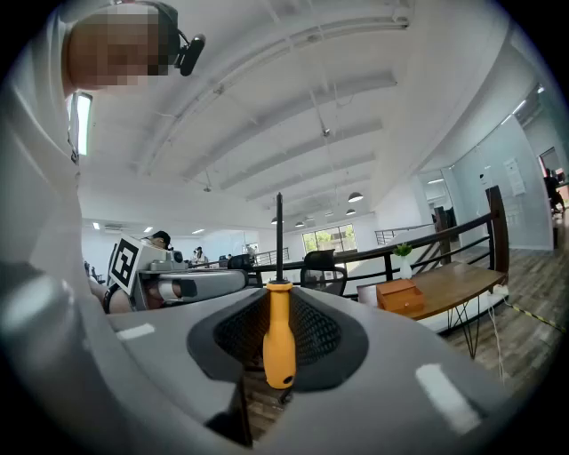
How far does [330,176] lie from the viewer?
16.791ft

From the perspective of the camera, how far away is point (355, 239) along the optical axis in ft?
22.045

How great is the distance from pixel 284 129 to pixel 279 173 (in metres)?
1.943

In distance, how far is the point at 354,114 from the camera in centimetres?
245.8

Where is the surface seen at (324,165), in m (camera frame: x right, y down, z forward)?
(1.615, -2.149, 4.628)

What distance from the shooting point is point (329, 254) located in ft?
3.635

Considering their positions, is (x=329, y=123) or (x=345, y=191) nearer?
(x=329, y=123)

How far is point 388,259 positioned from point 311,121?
10.533 ft

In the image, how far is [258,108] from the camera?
7.002 ft

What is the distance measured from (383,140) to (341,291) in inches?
177.76

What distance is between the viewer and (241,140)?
2691 millimetres

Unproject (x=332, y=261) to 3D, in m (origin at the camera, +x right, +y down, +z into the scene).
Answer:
(0.433, 0.319, 1.066)

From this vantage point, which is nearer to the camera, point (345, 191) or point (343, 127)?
point (343, 127)

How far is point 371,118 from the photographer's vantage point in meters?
2.556

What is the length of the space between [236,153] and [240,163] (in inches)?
18.30

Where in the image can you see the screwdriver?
[278, 329]

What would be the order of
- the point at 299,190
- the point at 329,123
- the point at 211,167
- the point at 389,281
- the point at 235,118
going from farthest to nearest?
1. the point at 299,190
2. the point at 211,167
3. the point at 329,123
4. the point at 235,118
5. the point at 389,281

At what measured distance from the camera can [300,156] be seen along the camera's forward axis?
3942 millimetres
